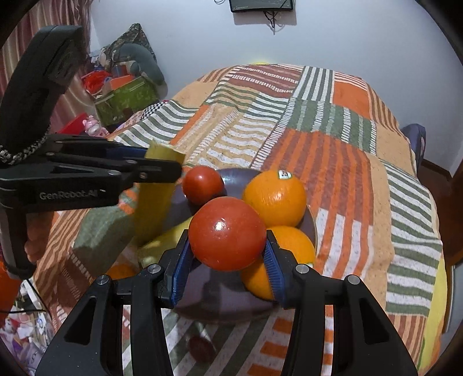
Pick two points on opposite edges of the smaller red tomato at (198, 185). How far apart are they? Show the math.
Real size ≈ 4.8 cm
Edges: (184, 193), (220, 175)
Apparent size = sqrt((220 - 184)^2 + (193 - 175)^2) = 40 px
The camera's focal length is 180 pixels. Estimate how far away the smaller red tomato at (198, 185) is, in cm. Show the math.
Depth = focal length * real size / apparent size = 180 * 4.8 / 40 = 21.6 cm
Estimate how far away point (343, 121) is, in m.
0.295
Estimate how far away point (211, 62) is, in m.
1.086
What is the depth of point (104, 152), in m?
0.133
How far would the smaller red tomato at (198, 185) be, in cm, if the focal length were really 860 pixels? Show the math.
Depth = focal length * real size / apparent size = 860 * 4.8 / 40 = 103.2 cm
